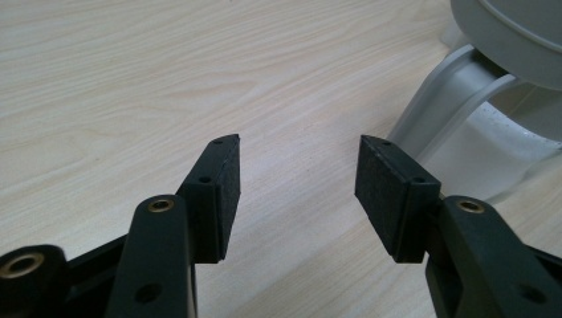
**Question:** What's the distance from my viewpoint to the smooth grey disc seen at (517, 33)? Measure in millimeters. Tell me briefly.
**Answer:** Approximately 96 millimeters.

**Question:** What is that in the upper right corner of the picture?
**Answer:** It's a smooth grey object with a rounded, disc-like top and a curved part beneath it.

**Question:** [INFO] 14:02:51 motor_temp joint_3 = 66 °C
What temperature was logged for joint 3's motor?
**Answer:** 66 °C

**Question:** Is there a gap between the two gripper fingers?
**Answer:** Yes, the two fingers are held apart with a gap between them.

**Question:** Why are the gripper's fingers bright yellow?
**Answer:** They aren't yellow; the gripper's fingers are black.

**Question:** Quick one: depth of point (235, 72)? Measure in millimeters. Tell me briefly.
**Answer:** Looks like 231 millimeters.

